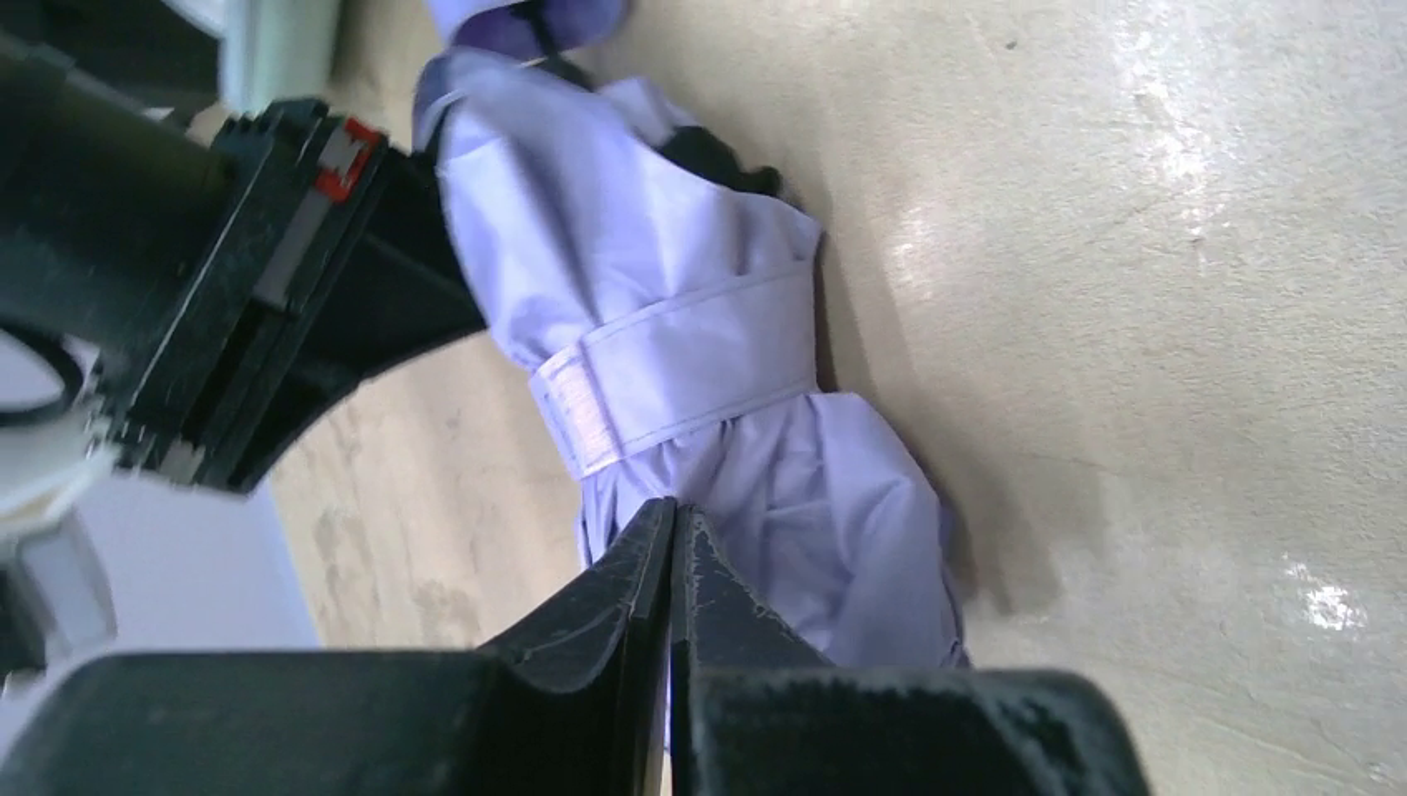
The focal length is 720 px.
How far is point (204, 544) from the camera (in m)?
0.559
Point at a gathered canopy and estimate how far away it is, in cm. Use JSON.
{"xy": [780, 498], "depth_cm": 13.8}
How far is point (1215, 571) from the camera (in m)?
0.149
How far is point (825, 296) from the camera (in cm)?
19.6
